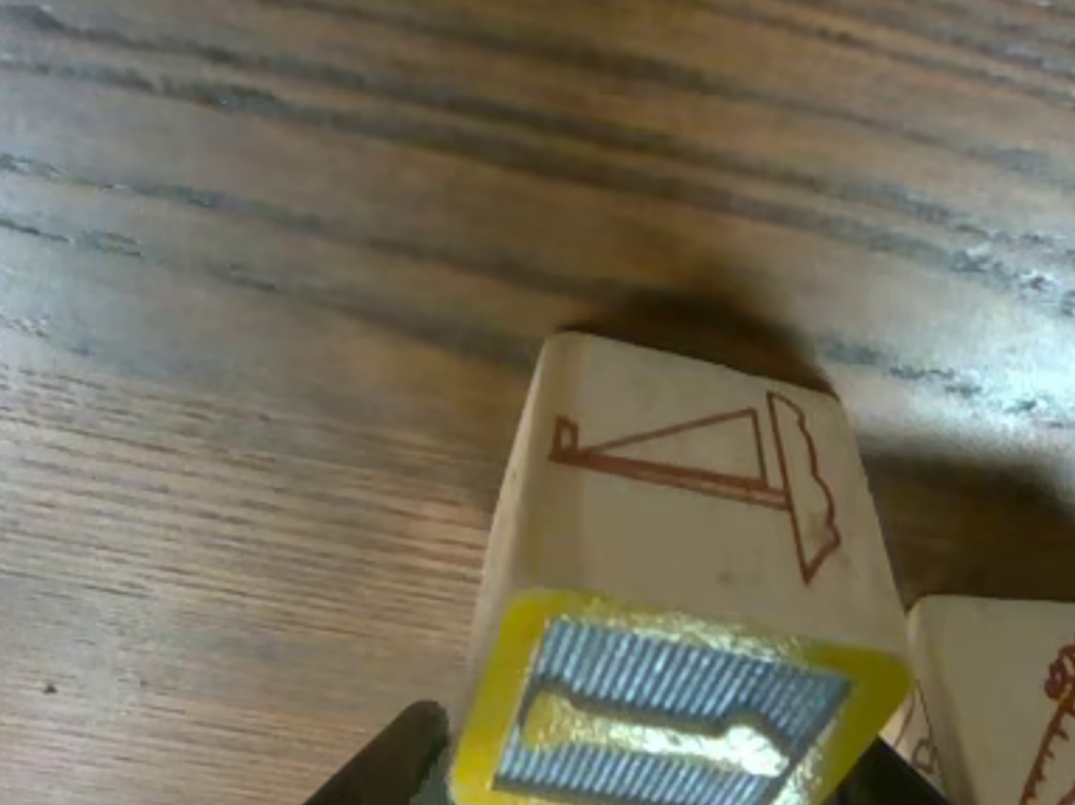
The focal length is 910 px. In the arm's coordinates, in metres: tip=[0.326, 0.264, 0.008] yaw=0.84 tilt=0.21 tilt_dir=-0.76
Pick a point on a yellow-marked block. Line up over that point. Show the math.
Yellow-marked block: pixel (694, 671)
Spot straight below the gripper: (626, 631)
Gap right in the picture ~ 0.004 m
Gap up in the picture ~ 0.029 m, ignoring height (the point only appears below the landing spot because of the viewpoint)
Picture right, in the arm's axes = (cos(yaw), sin(yaw)) = (cos(0.84), sin(0.84)) = (0.667, 0.745)
Picture up, in the arm's axes = (-sin(yaw), cos(yaw)) = (-0.745, 0.667)
Move = gap right * picture right + gap up * picture up = 0.004 * (0.667, 0.745) + 0.029 * (-0.745, 0.667) = (-0.019, 0.022) m
Goal = tip + move = (0.326, 0.264) + (-0.019, 0.022) = (0.307, 0.286) m
Length of the move = sqrt((-0.019)**2 + 0.022**2) = 0.029 m
Lined up before the move (within 0.02 m)? 0.029 >= 0.02, so no
